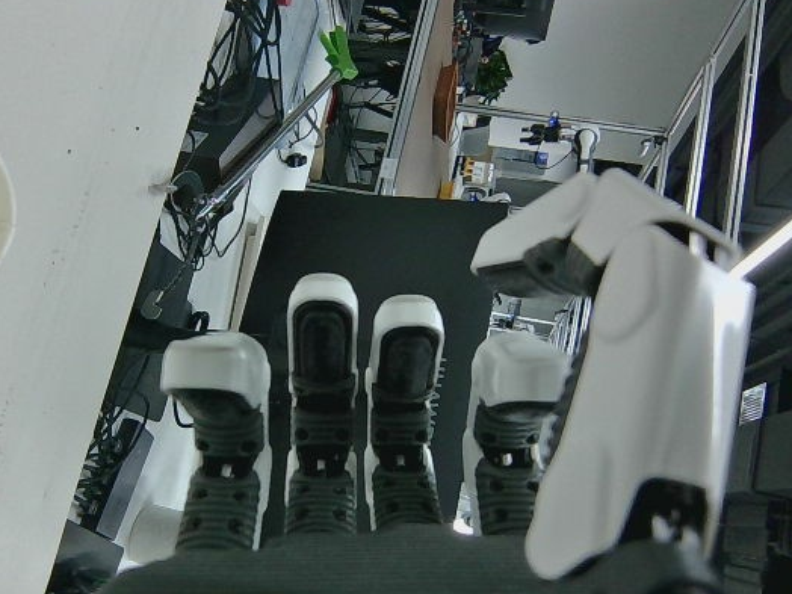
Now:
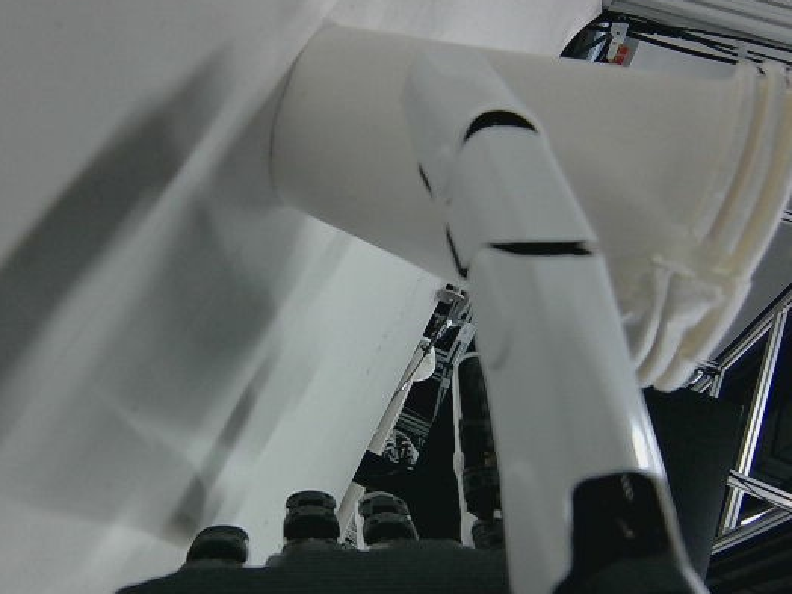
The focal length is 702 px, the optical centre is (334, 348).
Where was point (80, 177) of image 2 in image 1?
out of view
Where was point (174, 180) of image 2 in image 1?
out of view
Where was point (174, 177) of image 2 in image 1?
out of view
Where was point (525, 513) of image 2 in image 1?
on the gripper
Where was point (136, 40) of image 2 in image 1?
out of view
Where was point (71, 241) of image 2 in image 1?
out of view
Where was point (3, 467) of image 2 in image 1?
out of view
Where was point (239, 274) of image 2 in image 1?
out of view
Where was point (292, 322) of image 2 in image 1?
out of view
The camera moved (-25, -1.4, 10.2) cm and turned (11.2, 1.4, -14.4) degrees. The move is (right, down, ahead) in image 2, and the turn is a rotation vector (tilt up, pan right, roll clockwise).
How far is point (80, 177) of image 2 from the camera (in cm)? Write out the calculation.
Match in image 1: out of view, so can't triangulate
Depth by eye ~ 12.5 cm
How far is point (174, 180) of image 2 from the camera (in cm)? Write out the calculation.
Match in image 1: out of view, so can't triangulate
Depth by eye ~ 15.4 cm
